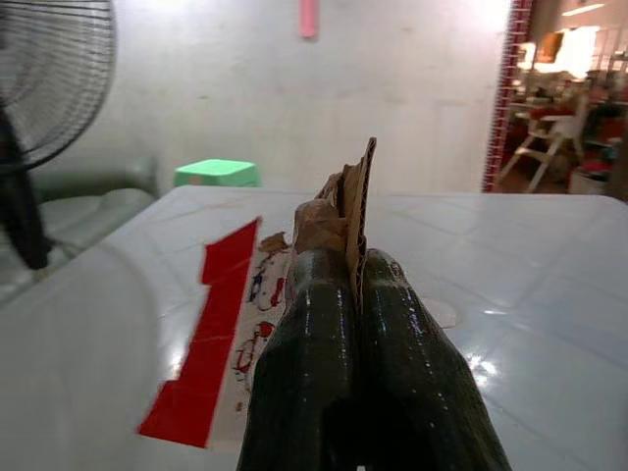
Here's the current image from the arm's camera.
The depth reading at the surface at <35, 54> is 534 millimeters.
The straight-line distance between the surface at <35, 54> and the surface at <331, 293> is 650 millimeters.
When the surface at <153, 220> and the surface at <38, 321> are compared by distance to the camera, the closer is the surface at <38, 321>.
